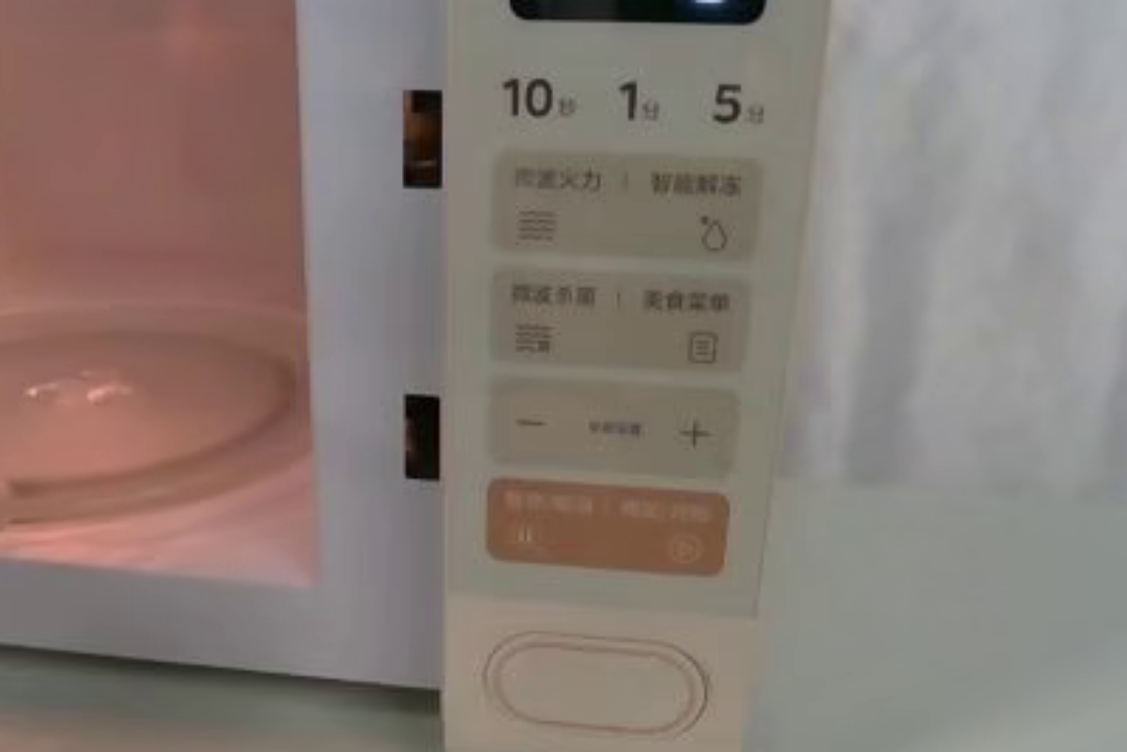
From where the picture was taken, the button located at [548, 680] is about 29.4cm away.
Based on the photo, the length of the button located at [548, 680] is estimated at 5.8cm.
